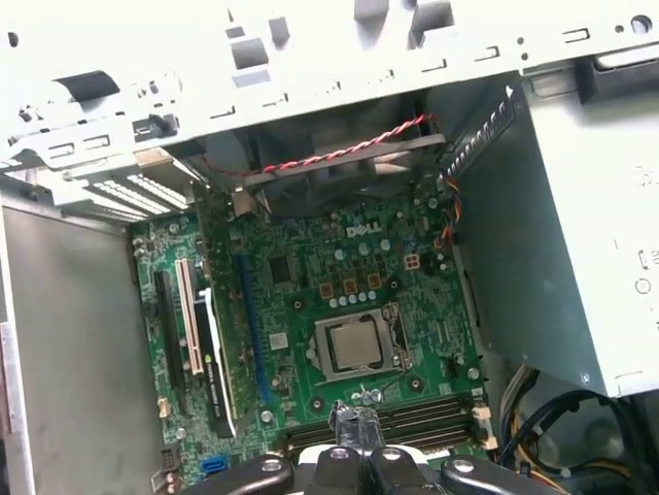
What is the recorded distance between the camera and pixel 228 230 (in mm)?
300

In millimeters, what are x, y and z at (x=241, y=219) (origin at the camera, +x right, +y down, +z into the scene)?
(-70, -26, 321)

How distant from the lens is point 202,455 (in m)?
0.302

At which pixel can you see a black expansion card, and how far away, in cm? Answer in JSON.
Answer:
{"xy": [212, 361], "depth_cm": 24.1}

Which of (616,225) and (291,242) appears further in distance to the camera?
(291,242)

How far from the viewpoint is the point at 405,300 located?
311 mm

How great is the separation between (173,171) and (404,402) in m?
0.225

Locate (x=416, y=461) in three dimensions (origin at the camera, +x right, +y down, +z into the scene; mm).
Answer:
(23, 55, 106)

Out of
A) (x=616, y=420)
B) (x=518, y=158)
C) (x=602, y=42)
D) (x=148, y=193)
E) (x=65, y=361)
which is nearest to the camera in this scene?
(x=602, y=42)

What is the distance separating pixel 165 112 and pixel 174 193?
0.112 meters

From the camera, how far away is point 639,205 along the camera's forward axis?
170 millimetres

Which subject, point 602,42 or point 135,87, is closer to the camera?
point 602,42

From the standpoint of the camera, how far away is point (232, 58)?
31.5 cm

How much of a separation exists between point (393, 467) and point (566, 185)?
139 mm

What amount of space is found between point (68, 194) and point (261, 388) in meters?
0.183

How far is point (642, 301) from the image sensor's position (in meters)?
0.166

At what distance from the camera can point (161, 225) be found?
32.4cm

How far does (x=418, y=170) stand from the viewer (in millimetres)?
231
